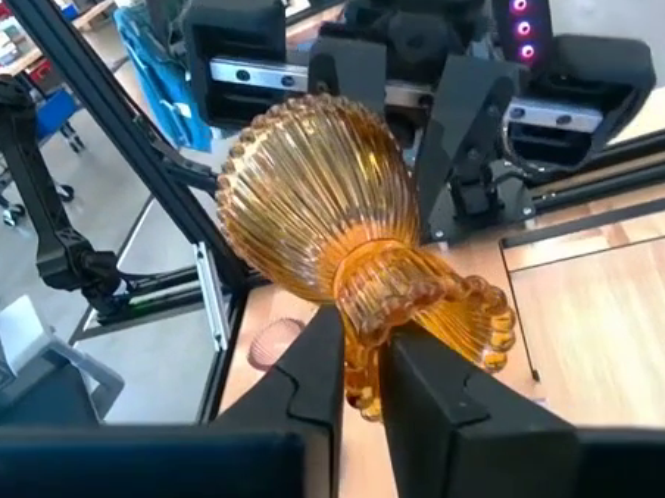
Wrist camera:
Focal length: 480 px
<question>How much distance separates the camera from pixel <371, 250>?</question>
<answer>The camera sees pixel <371, 250> at a depth of 120 mm.</answer>
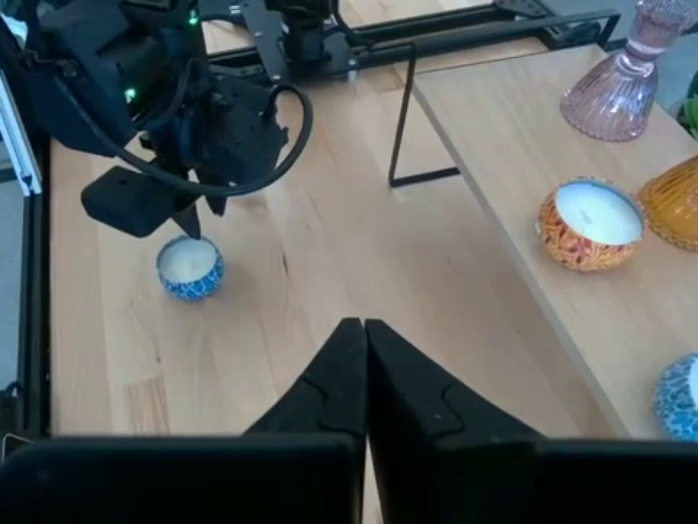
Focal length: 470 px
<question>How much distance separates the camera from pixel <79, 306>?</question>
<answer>The camera sees pixel <79, 306> at a depth of 448 mm.</answer>
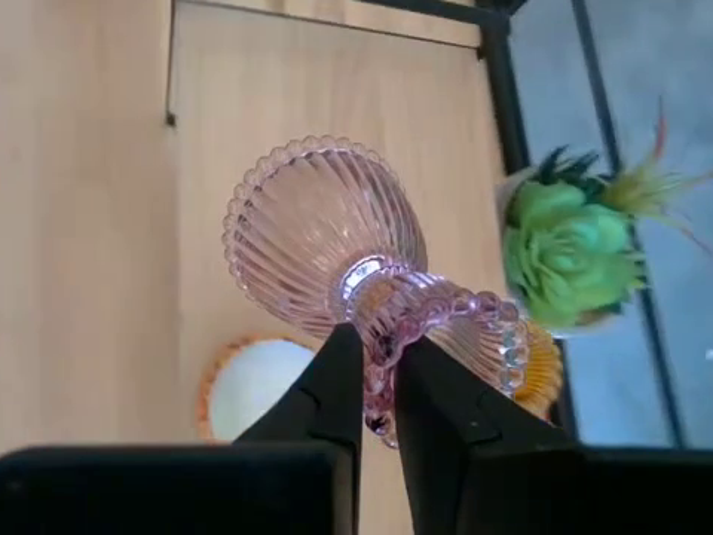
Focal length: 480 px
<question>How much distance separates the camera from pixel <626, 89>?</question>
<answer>The camera sees pixel <626, 89> at a depth of 1870 mm.</answer>
